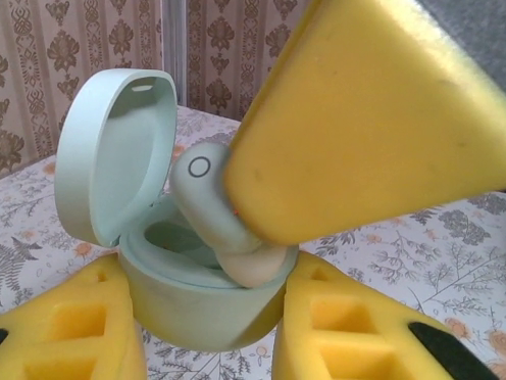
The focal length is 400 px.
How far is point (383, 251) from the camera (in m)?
0.474
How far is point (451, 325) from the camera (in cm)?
38.1
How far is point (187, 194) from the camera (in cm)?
6.8
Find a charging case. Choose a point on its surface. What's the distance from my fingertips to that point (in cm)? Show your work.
Where the fingertips would meet: at (207, 281), depth ≈ 9.4 cm
Charging case: at (117, 139), depth ≈ 9.9 cm
Forward = object depth - fingertip depth = 9.9 - 9.4 = 0.5 cm
Right of the fingertips ≈ -2.2 cm
Down from the fingertips ≈ -3.3 cm
Total distance = sqrt(forward^2 + right^2 + down^2) = sqrt(0.5^2 + (-2.2)^2 + (-3.3)^2) = 4.0 cm
